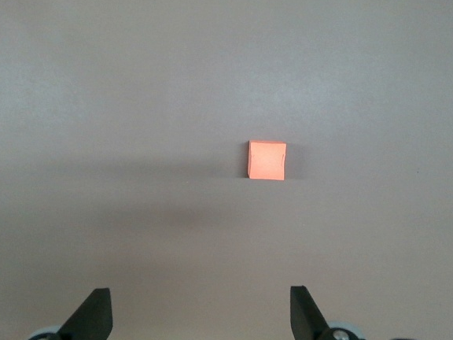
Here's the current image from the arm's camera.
1. Up or down from the gripper's aim in the wrist cam: how far to the orange block at (267, 160) in centimeters?
up 5.3 centimeters
2. Before grasping the orange block at (267, 160), does the gripper need to go left? Yes or no?
no
